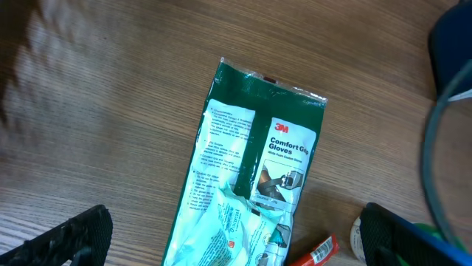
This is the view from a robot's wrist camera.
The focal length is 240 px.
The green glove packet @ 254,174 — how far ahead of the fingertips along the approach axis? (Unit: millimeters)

140 mm.

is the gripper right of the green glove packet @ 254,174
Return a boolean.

False

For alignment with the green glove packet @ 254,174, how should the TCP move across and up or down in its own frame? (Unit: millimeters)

Right by 19 mm; down by 79 mm.

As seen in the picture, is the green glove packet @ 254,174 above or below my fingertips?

Above.

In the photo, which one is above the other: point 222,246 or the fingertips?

The fingertips.

